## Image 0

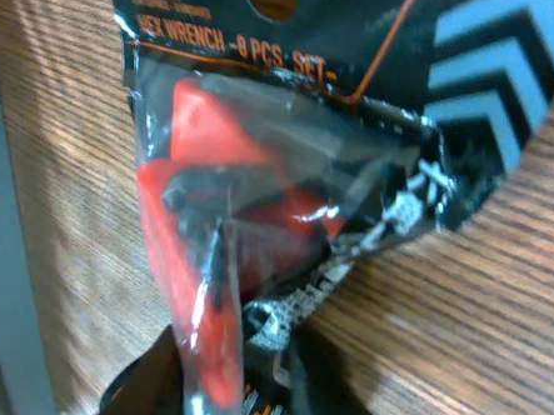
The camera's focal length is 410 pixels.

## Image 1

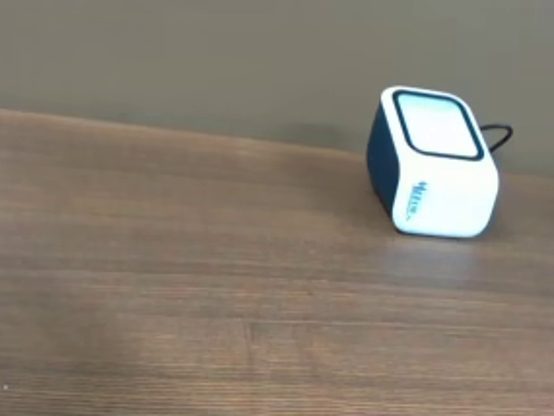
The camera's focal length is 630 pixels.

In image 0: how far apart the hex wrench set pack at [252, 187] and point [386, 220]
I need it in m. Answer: My estimate is 0.025 m.
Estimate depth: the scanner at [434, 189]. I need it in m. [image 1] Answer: About 0.513 m.
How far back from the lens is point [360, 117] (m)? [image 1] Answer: Around 0.666 m.
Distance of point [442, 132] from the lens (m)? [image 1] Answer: About 0.543 m from the camera.
